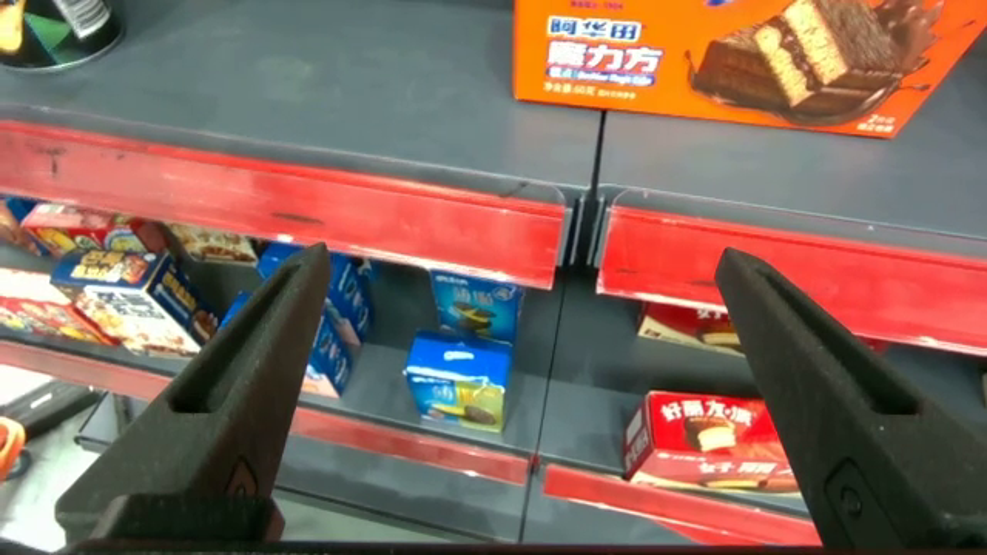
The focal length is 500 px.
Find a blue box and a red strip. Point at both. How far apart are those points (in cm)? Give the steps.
Blue box: pixel (457, 369), depth ≈ 48.2 cm
Red strip: pixel (906, 295), depth ≈ 20.7 cm
Offset in the image plane ≈ 22.0 cm
Depth offset = 48.2 - 20.7 = 27.5 cm
Distance = √(offset in the image plane² + depth offset²) = √(22.0² + 27.5²) = 35.2 cm
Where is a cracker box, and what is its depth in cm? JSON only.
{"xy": [700, 438], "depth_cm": 45.4}
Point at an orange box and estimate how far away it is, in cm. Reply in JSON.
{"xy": [830, 67], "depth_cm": 20.7}
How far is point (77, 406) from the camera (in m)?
1.088
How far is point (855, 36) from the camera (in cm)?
19.5
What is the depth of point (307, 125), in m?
0.246
